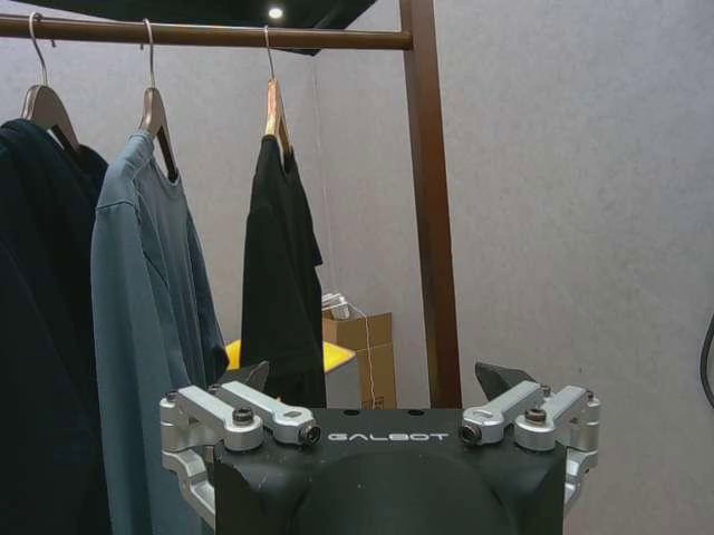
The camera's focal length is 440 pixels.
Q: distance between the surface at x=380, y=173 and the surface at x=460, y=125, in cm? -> 52.7 centimeters.
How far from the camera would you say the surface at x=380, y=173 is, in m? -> 2.043 meters.
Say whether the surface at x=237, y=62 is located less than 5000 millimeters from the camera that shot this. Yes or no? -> Yes.
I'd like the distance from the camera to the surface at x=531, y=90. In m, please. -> 1.335 meters.
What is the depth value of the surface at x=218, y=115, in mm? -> 2194 millimeters.
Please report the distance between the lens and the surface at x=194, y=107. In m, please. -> 2.132 meters.
